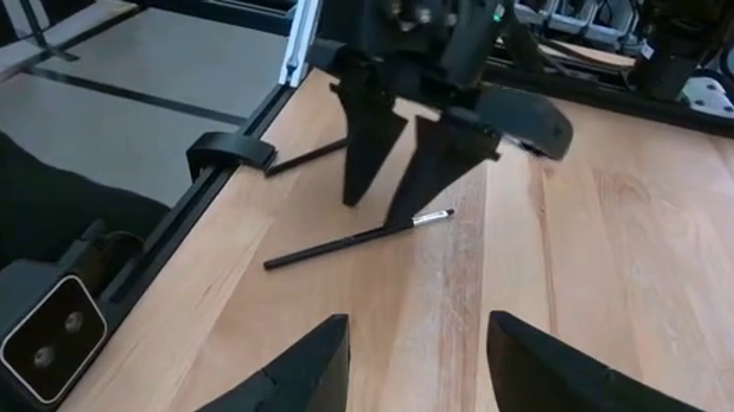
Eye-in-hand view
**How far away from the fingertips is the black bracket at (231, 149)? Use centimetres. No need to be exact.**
27 cm.

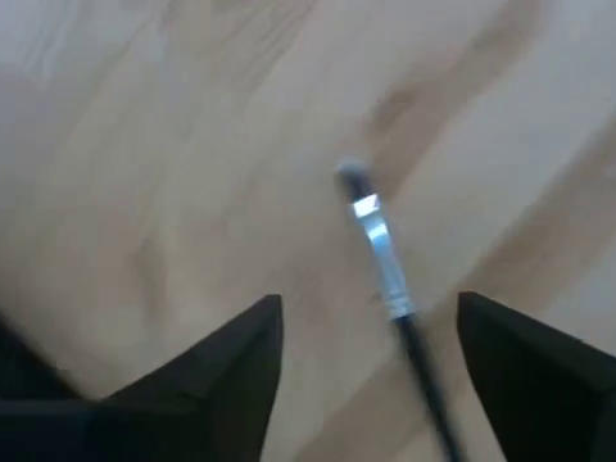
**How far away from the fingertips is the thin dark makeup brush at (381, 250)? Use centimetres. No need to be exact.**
3 cm.

